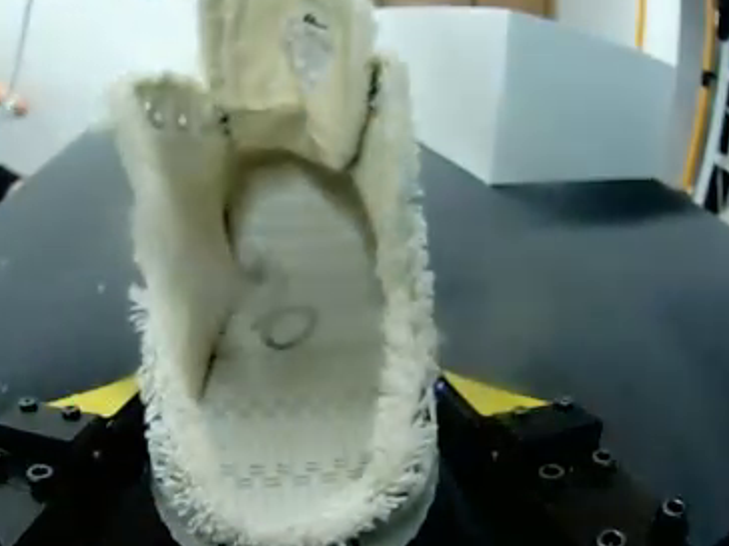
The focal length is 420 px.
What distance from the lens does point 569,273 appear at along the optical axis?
0.736ft

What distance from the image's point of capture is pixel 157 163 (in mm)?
111

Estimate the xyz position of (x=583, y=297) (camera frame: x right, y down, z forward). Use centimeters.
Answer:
(11.7, 1.5, 20.4)

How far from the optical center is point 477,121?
13.12 inches

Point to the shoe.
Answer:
(279,359)

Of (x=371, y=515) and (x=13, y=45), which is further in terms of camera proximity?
(x=13, y=45)

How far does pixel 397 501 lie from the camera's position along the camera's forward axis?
2.76 inches

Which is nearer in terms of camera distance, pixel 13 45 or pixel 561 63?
pixel 561 63

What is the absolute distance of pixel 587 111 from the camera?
1.092 feet

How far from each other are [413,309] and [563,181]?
1.103ft

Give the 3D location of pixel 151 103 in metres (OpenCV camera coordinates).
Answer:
(-0.067, -0.054, 0.116)

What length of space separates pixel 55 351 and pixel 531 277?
0.753ft

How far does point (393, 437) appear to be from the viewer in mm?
77

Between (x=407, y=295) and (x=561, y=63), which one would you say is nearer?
(x=407, y=295)

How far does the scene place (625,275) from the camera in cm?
22.7

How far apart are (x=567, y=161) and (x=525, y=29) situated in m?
0.13

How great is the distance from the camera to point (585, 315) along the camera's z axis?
19.1 cm

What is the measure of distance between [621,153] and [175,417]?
460 millimetres
